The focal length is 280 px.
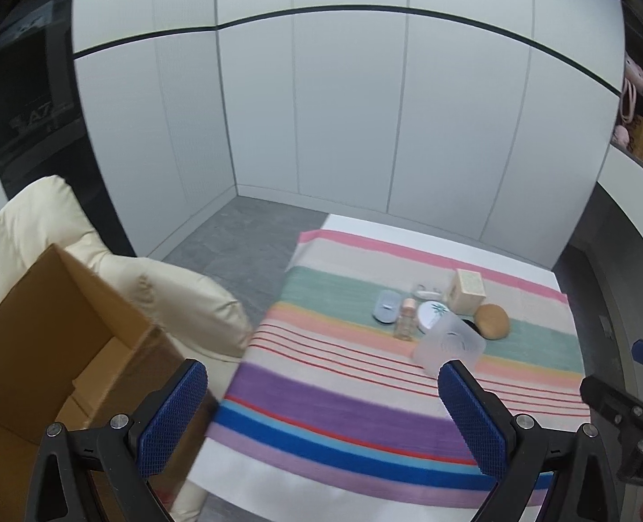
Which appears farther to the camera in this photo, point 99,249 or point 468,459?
point 99,249

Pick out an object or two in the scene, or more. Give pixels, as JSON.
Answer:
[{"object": "cream padded chair", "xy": [19, 231]}, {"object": "open brown cardboard box", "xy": [55, 339]}]

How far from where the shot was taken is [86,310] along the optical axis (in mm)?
314

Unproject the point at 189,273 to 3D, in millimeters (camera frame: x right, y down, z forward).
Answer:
(-184, 15, 352)

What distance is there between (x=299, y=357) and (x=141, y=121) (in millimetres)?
1093

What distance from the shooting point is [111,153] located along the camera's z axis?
2.458 ft

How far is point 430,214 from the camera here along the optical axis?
3.860 ft

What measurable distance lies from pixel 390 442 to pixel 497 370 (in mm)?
190

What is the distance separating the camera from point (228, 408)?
0.28 m

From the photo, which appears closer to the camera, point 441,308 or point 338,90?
point 441,308

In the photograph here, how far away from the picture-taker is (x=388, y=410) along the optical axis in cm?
28.1

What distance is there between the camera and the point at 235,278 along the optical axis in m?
1.08

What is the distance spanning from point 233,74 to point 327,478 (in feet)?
4.93

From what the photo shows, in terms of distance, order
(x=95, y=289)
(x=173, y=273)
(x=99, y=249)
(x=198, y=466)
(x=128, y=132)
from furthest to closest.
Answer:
(x=128, y=132), (x=99, y=249), (x=173, y=273), (x=95, y=289), (x=198, y=466)

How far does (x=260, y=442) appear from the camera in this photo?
251mm

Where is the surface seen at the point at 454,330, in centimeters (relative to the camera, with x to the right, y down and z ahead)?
(17.3, 8.7, 31.8)

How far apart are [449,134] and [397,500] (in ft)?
3.67

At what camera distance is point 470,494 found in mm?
189
